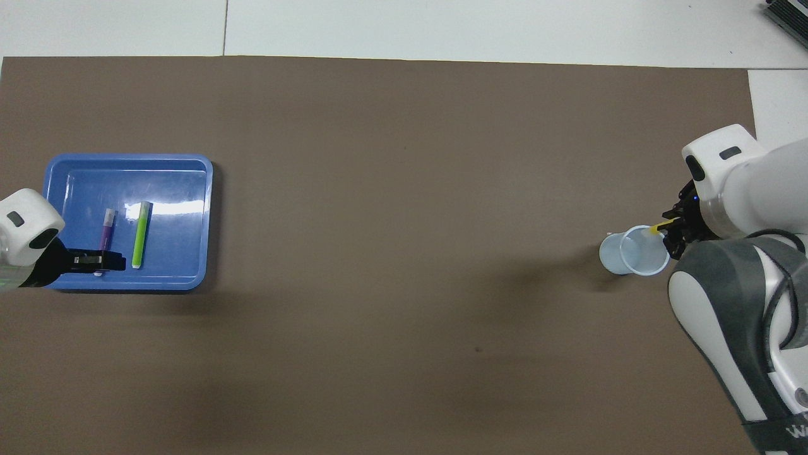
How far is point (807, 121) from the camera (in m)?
0.927
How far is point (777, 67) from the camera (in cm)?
94.2
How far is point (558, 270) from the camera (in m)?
0.879
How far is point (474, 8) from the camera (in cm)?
95.8
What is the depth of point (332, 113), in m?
0.921
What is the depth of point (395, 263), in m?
0.873
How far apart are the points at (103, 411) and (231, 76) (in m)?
0.706
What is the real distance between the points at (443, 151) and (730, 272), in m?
0.611
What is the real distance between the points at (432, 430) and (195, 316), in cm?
51.1
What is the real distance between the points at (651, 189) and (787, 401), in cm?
64.5
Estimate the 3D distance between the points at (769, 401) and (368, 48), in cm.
87.4
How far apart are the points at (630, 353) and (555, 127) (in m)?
0.482
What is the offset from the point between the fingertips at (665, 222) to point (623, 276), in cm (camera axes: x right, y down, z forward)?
3.2, 10.7, 19.1
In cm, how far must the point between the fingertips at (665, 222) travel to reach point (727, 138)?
22.2
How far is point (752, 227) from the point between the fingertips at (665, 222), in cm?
24.7
